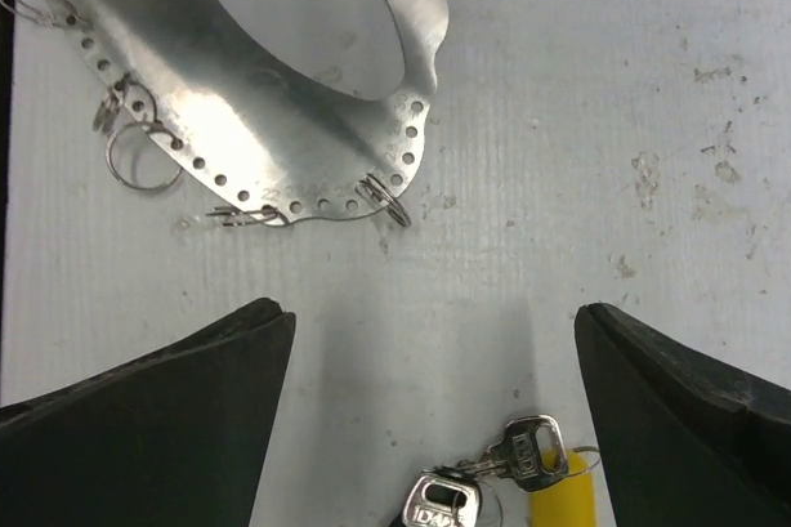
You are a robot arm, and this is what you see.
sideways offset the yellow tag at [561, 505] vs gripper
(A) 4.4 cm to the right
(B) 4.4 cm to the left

(A)

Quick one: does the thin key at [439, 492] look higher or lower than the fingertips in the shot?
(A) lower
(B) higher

(A)

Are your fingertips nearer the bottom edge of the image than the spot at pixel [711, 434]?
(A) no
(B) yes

(A)

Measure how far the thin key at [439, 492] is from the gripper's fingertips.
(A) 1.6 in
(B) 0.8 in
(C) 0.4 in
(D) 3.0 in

(D)

